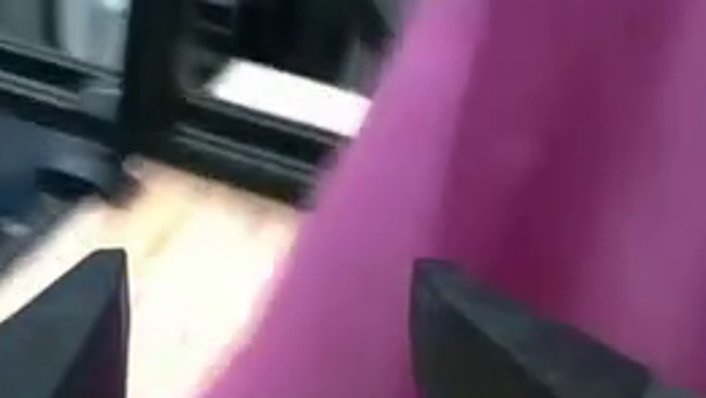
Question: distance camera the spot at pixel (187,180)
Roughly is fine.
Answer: About 524 millimeters

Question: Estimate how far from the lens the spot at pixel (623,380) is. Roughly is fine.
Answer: About 81 millimeters

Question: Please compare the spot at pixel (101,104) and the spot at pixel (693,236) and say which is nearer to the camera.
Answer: The spot at pixel (693,236)

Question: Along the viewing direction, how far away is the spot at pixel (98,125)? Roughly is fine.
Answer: About 526 millimeters

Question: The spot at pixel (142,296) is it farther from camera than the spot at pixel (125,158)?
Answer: No

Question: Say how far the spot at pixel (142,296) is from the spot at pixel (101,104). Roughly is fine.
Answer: About 165 millimeters

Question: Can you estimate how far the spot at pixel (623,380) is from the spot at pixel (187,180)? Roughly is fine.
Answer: About 462 millimeters

